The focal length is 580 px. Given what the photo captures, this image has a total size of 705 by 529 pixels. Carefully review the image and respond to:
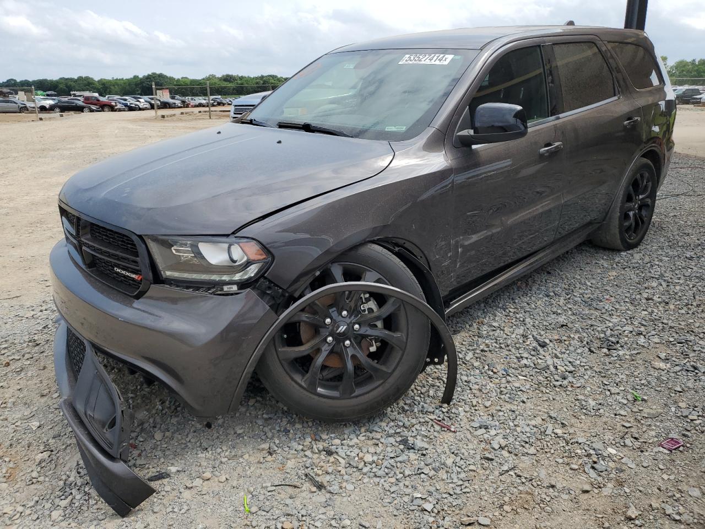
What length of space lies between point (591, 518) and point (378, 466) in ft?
2.81

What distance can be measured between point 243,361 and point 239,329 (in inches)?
5.9

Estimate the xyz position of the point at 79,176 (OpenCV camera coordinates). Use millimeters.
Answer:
(-1418, -459, 3012)

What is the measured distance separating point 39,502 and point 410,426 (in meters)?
1.60

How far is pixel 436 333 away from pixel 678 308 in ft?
7.10

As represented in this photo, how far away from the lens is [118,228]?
7.90 ft

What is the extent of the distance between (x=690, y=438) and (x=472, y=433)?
3.22ft

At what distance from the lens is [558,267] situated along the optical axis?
4727mm

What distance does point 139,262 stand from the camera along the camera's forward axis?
7.73ft

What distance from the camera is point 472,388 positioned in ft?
10.0

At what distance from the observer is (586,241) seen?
519 cm

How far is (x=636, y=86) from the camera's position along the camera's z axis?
470cm

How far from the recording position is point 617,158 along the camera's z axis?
14.5ft

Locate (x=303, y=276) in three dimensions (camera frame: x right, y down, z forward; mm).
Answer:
(-204, 50, 2430)

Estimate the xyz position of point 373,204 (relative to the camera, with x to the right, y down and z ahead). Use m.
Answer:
(0.10, -0.27, 2.63)

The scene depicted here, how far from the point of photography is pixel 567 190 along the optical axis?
3908 mm

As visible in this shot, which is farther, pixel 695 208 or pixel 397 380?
pixel 695 208

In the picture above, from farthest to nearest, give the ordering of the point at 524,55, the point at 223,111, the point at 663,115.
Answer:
the point at 223,111 > the point at 663,115 > the point at 524,55

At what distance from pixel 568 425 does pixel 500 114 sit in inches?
61.3

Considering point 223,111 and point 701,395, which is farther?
point 223,111

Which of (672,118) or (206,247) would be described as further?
(672,118)

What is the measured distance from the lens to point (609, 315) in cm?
387

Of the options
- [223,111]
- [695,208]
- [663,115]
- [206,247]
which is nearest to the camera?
[206,247]
